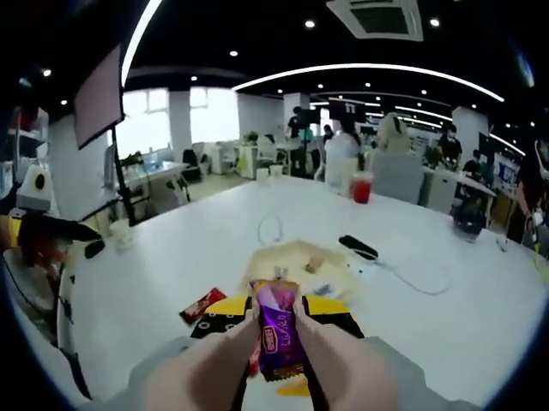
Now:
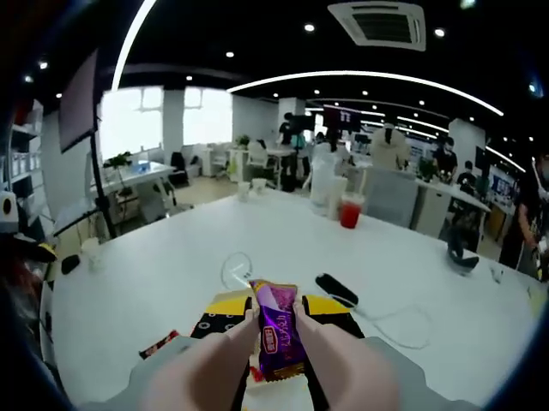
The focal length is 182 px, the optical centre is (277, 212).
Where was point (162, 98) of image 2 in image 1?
[168, 100]
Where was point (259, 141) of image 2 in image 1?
[268, 136]
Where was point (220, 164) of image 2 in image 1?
[230, 161]
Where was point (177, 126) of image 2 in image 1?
[185, 125]
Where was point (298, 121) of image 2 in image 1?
[305, 115]
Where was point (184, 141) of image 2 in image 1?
[192, 140]
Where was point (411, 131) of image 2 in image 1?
[415, 121]
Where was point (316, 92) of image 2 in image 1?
[320, 86]
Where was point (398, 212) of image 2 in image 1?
[406, 195]
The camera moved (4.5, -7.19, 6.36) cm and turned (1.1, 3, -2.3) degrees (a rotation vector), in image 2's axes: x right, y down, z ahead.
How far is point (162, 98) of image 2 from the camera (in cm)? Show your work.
Same point in image 1: (168, 100)
Lens distortion: too large to triangulate
Depth ≈ 328.3 cm
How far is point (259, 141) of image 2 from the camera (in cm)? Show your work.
Same point in image 1: (268, 136)
Lens distortion: small
With the camera's turn undone = (268, 136) rotated by (-1.1, -3, 2.3) degrees = (262, 139)
Disparity in x = 262 − 259 = 3 px, too small to triangulate
Depth ≈ 319.9 cm
